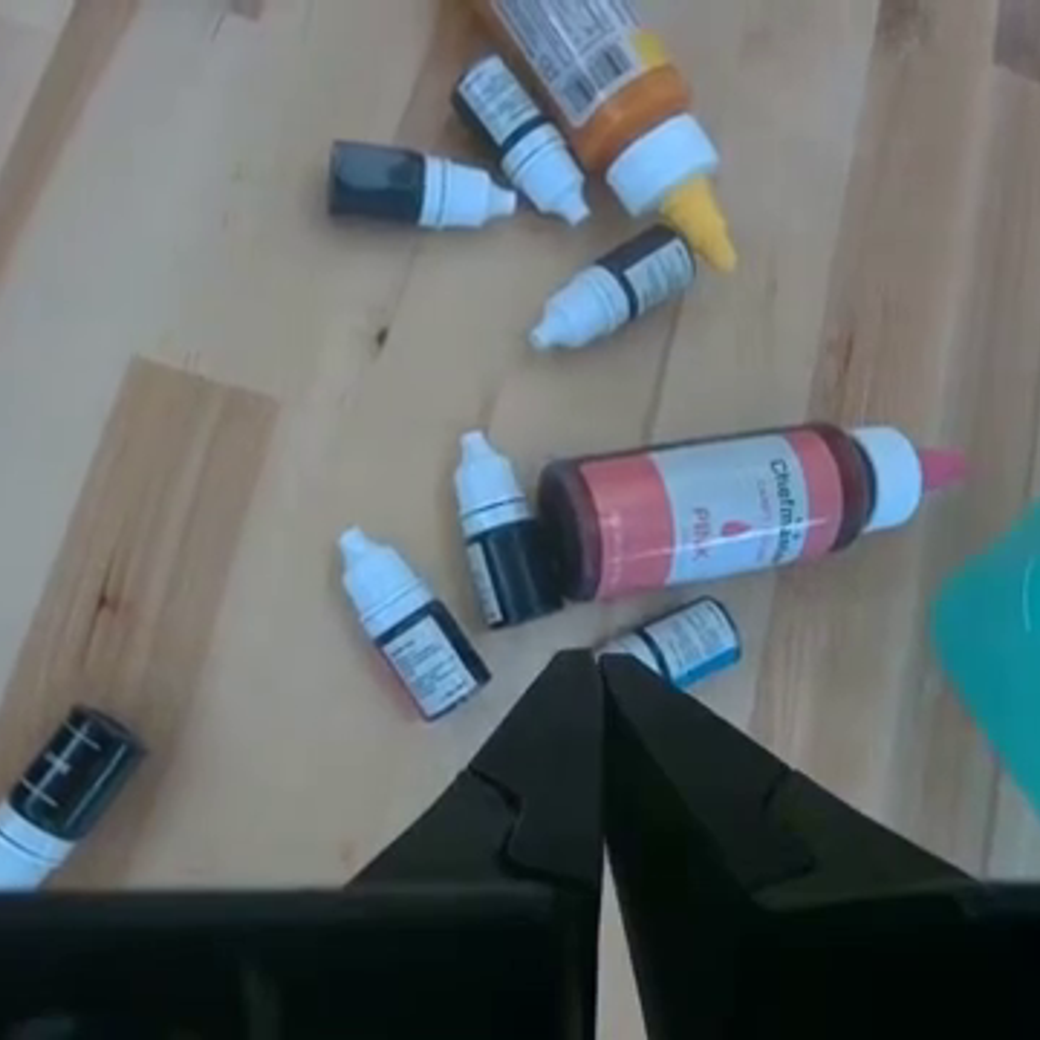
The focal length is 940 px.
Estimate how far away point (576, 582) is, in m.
0.222
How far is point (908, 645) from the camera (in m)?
0.266
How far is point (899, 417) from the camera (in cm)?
27.9
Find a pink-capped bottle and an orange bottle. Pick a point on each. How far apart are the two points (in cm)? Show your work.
Pink-capped bottle: at (697, 509), depth ≈ 22.0 cm
Orange bottle: at (582, 47), depth ≈ 24.0 cm
Difference across the image ≈ 12.2 cm
Depth difference = 24.0 - 22.0 = 2.0 cm
Distance = √(difference across the image² + depth difference²) = √(12.2² + 2.0²) = 12.4 cm
